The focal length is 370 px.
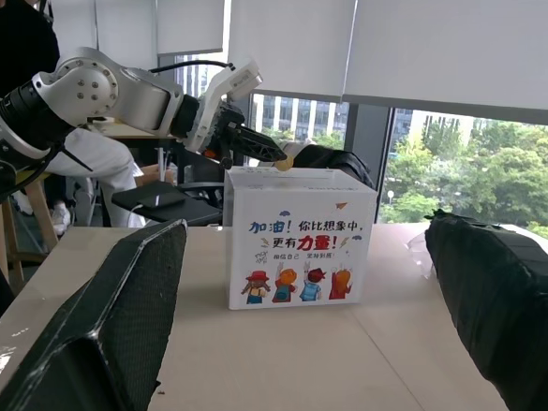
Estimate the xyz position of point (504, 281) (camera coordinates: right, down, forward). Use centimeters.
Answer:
(4.4, 1.4, 6.9)

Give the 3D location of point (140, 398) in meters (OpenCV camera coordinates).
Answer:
(-0.025, 0.037, 0.070)

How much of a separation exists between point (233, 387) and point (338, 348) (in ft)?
0.383

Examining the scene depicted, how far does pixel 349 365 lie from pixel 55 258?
416 millimetres

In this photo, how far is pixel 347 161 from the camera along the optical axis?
3.114 ft

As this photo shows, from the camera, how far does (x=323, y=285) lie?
43.2 cm

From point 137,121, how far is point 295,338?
27.5 centimetres

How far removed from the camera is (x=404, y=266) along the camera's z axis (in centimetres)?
56.4

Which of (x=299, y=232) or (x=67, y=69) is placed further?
(x=299, y=232)

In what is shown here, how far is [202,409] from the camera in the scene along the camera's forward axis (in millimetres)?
298

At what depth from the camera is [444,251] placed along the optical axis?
0.091 meters

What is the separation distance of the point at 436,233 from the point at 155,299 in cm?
7.0

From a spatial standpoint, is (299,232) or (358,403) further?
(299,232)

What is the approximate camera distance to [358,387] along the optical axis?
336mm

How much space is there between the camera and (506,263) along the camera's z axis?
0.071m

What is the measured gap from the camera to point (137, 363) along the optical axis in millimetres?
69

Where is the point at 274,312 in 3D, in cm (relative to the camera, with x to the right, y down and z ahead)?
(0.0, 12.3, 42.6)

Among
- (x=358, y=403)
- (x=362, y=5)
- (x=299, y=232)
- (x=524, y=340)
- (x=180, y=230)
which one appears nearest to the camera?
(x=524, y=340)

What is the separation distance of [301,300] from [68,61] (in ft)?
1.105

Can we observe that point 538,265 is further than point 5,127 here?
No

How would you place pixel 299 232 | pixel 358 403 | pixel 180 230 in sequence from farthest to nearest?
1. pixel 299 232
2. pixel 358 403
3. pixel 180 230

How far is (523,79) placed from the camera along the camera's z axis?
667mm

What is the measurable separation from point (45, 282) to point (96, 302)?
0.471 metres
